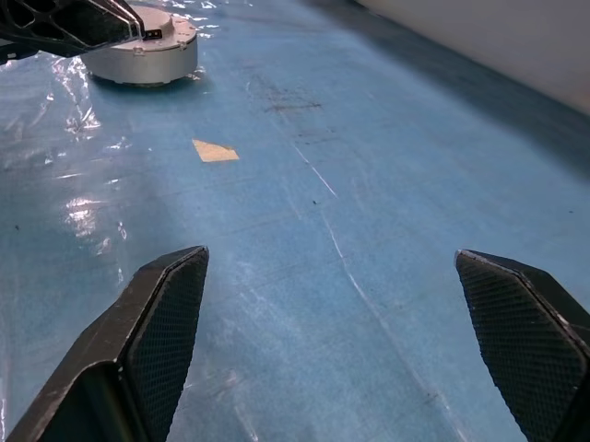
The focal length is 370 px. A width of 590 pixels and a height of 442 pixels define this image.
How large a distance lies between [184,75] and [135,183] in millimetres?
133

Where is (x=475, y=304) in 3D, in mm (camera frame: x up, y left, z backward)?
(-21, -47, -93)

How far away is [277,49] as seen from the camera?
42.2 cm

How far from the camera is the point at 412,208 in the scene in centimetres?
23.6

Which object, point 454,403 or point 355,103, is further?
point 355,103

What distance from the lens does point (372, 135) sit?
0.986ft

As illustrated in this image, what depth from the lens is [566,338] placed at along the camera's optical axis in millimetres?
62

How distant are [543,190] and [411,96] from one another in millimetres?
162

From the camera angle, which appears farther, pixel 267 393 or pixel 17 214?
pixel 17 214

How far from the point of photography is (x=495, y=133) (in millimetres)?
343

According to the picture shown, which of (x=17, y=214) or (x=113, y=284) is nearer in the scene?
(x=113, y=284)

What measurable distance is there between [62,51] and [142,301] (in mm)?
148

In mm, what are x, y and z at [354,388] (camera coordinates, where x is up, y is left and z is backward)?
(-65, -25, -144)

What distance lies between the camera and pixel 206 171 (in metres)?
0.231

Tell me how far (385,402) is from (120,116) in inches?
9.86

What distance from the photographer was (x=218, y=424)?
0.127 metres

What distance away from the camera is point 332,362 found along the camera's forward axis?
0.151 meters
